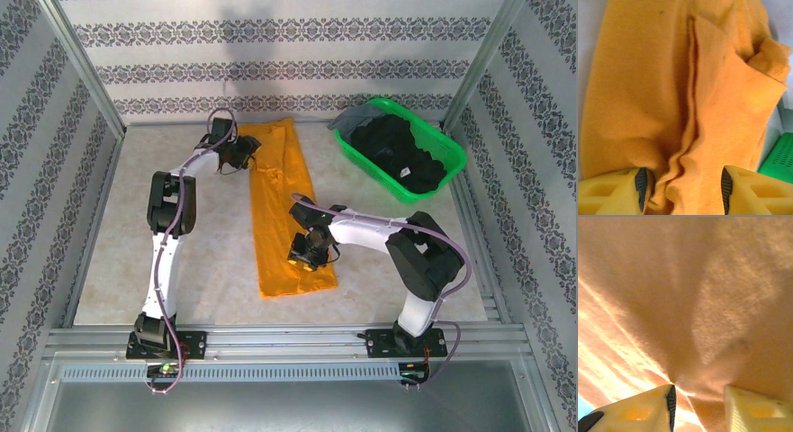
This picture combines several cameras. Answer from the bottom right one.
What's the range from the camera to the orange shirt seen at (734,284)? A rough figure will do. Use a full sentence. Measured from the camera, the orange shirt seen at (734,284) is 61 mm away.
How much do the fingers need to go left or right to get in line with the orange shirt seen at (734,284)? A rough figure will do. Use a full sentence. The TCP must translate sideways to align with the orange shirt seen at (734,284), by 12 mm right.
